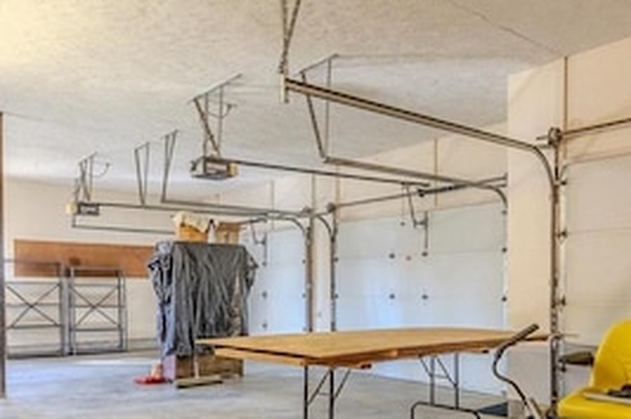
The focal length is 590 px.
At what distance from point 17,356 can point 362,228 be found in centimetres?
697

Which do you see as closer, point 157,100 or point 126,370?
point 157,100

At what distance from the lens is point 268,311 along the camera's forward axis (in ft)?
36.6

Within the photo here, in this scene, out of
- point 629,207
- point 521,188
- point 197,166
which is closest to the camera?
point 629,207

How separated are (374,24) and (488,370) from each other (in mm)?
4259

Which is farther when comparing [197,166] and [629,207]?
[197,166]

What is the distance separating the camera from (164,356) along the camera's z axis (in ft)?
26.1

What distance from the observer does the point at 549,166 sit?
5091 millimetres

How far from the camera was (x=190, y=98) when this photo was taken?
6700mm

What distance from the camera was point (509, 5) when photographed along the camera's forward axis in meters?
4.37

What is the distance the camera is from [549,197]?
201 inches

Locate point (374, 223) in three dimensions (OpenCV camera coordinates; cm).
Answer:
(93, 28, 884)

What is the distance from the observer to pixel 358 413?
19.0ft

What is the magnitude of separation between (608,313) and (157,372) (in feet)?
20.0

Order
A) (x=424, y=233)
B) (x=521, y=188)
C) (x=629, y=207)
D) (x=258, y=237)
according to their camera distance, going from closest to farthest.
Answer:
(x=629, y=207), (x=521, y=188), (x=424, y=233), (x=258, y=237)

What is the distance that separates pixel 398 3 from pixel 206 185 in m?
8.64

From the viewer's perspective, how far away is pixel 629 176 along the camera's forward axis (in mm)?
4524

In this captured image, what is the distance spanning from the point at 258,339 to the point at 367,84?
3107mm

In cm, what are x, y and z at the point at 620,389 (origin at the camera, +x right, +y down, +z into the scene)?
(152, 90, 270)

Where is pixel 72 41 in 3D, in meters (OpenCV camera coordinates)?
(-1.96, -1.31, 5.28)

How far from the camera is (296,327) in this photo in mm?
10426

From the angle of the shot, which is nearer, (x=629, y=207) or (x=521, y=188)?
(x=629, y=207)

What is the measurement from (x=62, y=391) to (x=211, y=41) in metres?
4.88
